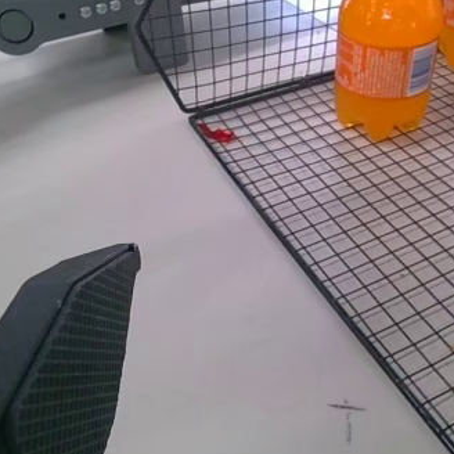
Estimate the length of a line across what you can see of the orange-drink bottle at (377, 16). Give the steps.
Actual size ≈ 5.8 cm
Opposite edges: (341, 12), (441, 24)
Size in the image = √((441 − 341)² + (24 − 12)²) = 101 px
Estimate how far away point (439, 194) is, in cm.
31.8
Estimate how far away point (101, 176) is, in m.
0.336
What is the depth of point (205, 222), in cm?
30.2
